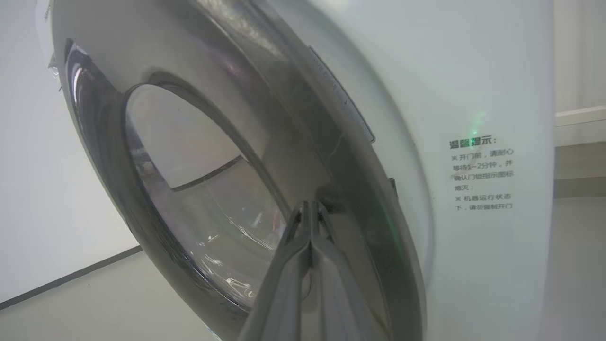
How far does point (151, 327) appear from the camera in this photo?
833 mm
